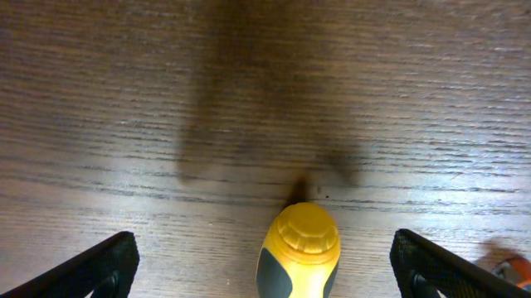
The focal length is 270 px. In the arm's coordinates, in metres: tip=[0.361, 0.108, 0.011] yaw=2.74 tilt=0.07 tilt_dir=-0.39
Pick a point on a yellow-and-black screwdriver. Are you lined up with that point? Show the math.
Yellow-and-black screwdriver: at (301, 247)
Going straight down, the gripper lands at: (264, 244)
Offset right in the image ≈ 0.012 m
Offset up in the image ≈ 0.005 m
Image right, in the arm's axes = (cos(yaw), sin(yaw)) = (cos(2.74), sin(2.74)) = (-0.920, 0.391)
Image up, in the arm's axes = (-sin(yaw), cos(yaw)) = (-0.391, -0.920)
Move = offset right × image right + offset up × image up = 0.012 × (-0.920, 0.391) + 0.005 × (-0.391, -0.920) = (-0.013, 0.000) m
Goal = tip + move = (0.361, 0.108) + (-0.013, 0.000) = (0.348, 0.108) m
Distance to move = √((-0.013)² + 0.000²) = 0.013 m
Lined up (within 0.02 m)? 0.013 < 0.02, so yes
